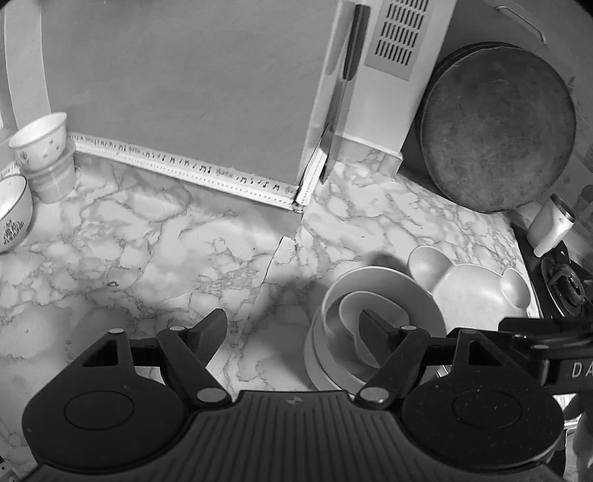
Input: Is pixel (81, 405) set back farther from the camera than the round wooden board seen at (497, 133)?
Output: no
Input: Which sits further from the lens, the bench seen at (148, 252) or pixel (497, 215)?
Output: pixel (497, 215)
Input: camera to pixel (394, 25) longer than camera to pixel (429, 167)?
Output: no
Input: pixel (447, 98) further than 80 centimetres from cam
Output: no
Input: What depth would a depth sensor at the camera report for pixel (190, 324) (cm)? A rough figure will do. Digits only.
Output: 27
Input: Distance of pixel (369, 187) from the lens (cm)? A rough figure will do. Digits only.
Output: 49
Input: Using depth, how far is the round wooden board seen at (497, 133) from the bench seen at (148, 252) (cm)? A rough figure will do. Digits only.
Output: 61
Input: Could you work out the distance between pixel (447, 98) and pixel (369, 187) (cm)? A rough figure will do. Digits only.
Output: 22
